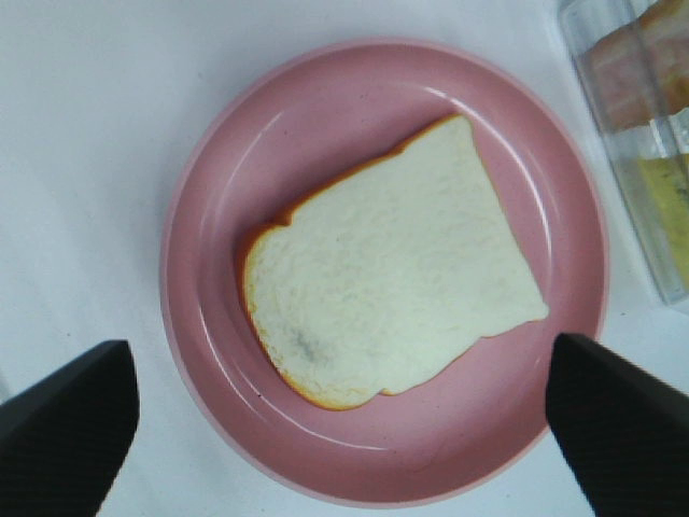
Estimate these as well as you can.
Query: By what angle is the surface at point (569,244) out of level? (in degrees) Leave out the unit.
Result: 50
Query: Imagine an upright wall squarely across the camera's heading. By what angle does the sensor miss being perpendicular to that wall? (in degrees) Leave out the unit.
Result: 12
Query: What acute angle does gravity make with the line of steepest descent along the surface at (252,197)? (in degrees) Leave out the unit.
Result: 85
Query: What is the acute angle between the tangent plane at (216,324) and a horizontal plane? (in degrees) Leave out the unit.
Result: 31
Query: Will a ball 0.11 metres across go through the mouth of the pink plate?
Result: yes
